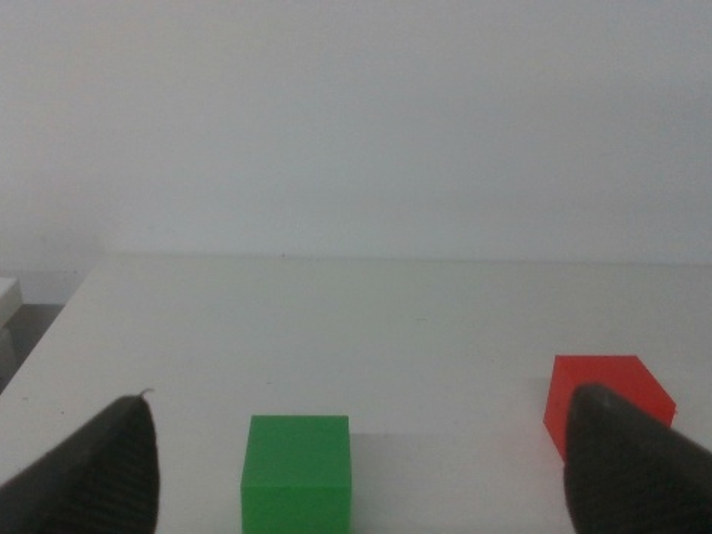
* **range to the green cube at (295,473) (centimetres):** 30.6
* **measured depth of the red cube at (594,371) (centimetres):** 39.0
* **fingers-to-green cube at (295,473) vertical offset, tool frame (centimetres; use signs: + is up):** -13.0
* **sideways alignment to the red cube at (594,371) (centimetres; count left as positive):** -14.4
* **L/R of the green cube at (295,473) w.r.t. gripper:** left
